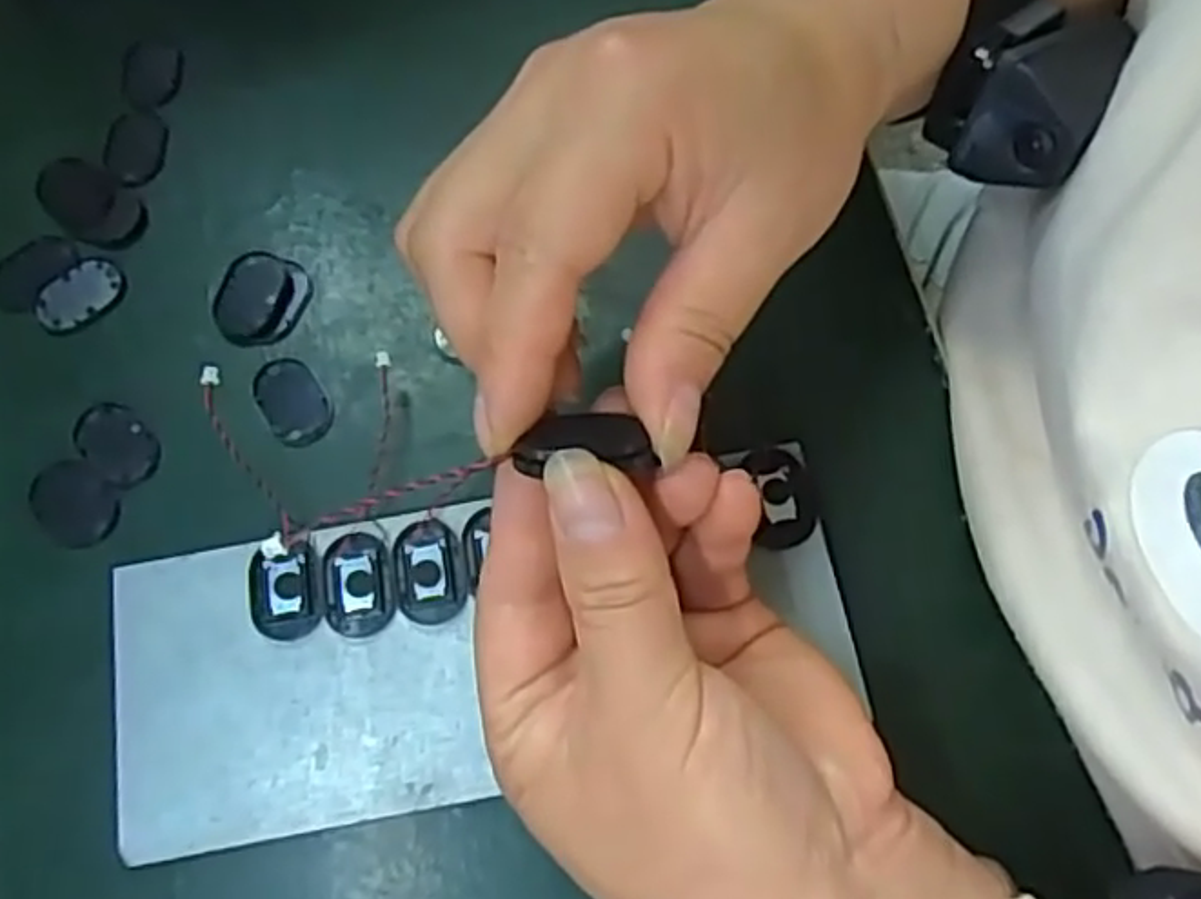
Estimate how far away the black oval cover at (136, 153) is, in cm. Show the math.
Edges: (136, 111), (136, 186)
Actual size ≈ 2.5 cm
Size in pixels = 186 − 111 = 75 px
Focal length ≈ 1050 px
Depth = focal length × actual size / size in pixels = 1050 × 2.5 / 75 = 35.0 cm
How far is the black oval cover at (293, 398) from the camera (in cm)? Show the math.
Edges: (267, 362), (314, 444)
Actual size ≈ 2.8 cm
Size in pixels = √((314 − 267)² + (444 − 362)²) = 95 px
Depth = focal length × actual size / size in pixels = 1050 × 2.8 / 95 = 30.9 cm
